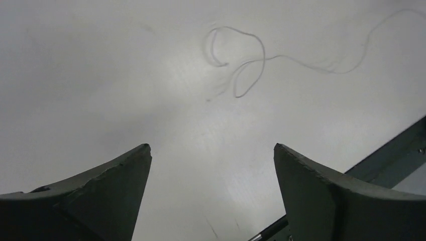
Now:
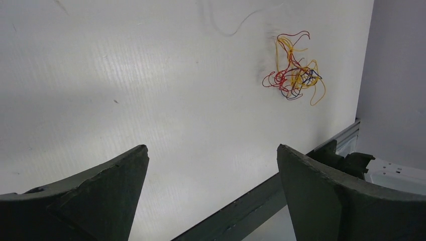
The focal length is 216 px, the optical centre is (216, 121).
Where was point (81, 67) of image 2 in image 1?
[182, 73]
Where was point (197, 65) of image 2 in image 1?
[282, 42]
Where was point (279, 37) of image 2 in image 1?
out of view
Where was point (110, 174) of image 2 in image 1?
on the gripper
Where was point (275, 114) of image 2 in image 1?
[383, 74]
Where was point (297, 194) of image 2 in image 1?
on the gripper
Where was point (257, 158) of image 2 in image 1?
[365, 129]
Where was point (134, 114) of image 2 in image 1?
[231, 105]
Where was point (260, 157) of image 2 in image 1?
[370, 126]
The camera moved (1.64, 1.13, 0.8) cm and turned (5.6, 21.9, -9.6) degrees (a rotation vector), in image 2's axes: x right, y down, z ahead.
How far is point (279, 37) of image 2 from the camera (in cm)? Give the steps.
In image 1: out of view, so can't triangulate
Estimated depth ≈ 44.8 cm
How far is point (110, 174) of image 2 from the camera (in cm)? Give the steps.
In image 1: it moves with the camera, so can't triangulate
Estimated depth ≈ 9.3 cm
